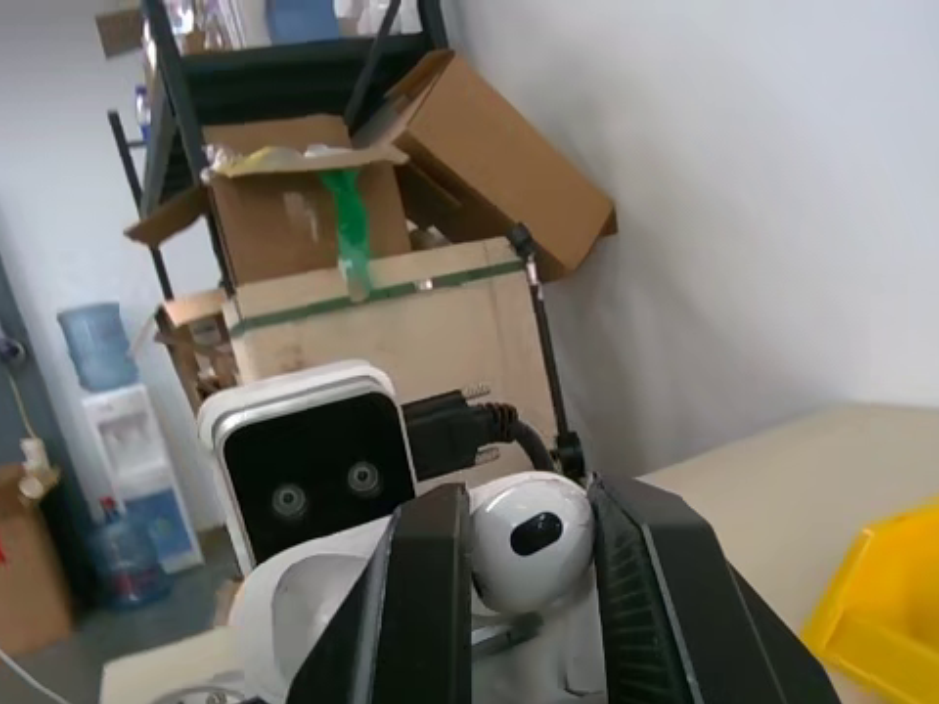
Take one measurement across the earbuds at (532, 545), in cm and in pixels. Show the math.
Real span ≈ 1.7 cm
Edge pixels: (532, 474), (532, 611)
Span in the image = 611 - 474 = 137 px
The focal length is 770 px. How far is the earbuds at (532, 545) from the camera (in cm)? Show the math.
Distance from the camera = focal length · real span / span in the image = 770 · 1.7 / 137 = 9.6 cm
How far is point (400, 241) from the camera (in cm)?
102.7
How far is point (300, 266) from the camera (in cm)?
98.4
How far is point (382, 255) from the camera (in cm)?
101.9
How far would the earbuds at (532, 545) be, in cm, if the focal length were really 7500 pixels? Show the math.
Distance from the camera = focal length · real span / span in the image = 7500 · 1.7 / 137 = 93.1 cm
